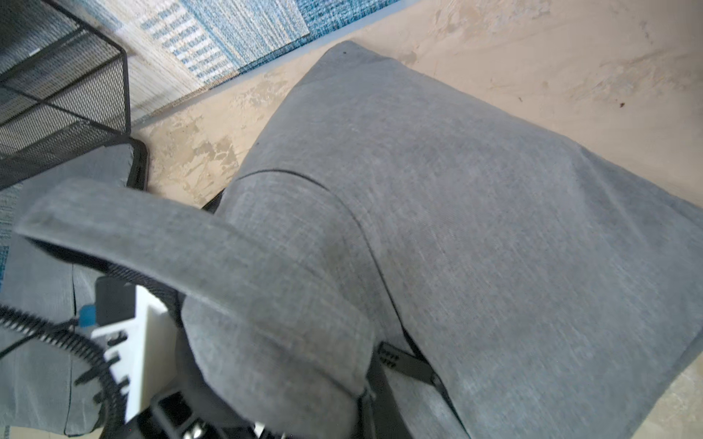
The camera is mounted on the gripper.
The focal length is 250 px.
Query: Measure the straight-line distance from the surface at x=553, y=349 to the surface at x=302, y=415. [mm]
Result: 148 millimeters
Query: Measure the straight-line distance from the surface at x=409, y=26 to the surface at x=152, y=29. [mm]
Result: 346 millimeters
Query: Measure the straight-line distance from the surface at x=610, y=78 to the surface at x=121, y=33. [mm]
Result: 575 millimeters
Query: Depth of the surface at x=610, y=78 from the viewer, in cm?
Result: 23.0 centimeters
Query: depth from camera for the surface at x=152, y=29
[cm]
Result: 33.6 centimeters
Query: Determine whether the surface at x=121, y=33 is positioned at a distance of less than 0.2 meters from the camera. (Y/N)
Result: N
